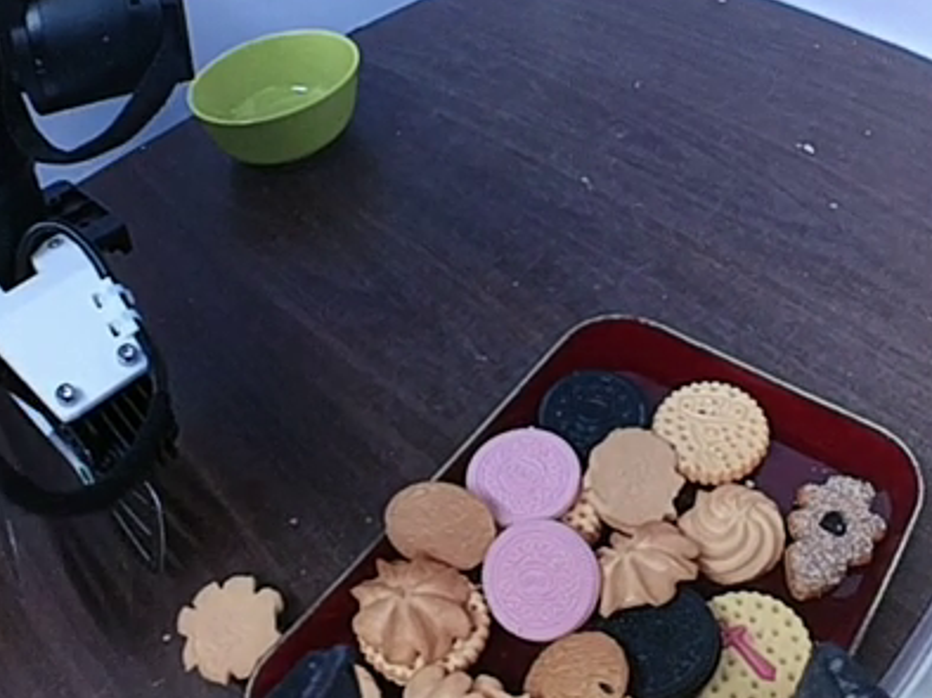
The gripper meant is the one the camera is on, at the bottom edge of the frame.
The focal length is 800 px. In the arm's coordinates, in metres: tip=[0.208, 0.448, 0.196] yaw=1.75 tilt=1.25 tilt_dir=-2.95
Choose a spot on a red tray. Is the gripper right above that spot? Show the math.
Red tray: pixel (819, 438)
Where the gripper would land: below the image
Gap right in the image ≈ 0.095 m
Gap up in the image ≈ 0.154 m
Image right, in the arm's axes = (cos(yaw), sin(yaw)) = (cos(1.75), sin(1.75)) = (-0.178, 0.984)
Image up, in the arm's axes = (-sin(yaw), cos(yaw)) = (-0.984, -0.178)
Move = gap right * image right + gap up * image up = 0.095 * (-0.178, 0.984) + 0.154 * (-0.984, -0.178) = (-0.168, 0.066) m
Target = tip + move = (0.208, 0.448) + (-0.168, 0.066) = (0.040, 0.514) m
Distance to move = sqrt((-0.168)^2 + 0.066^2) = 0.180 m
Lined up (within 0.02 m)? 0.180 >= 0.02, so no
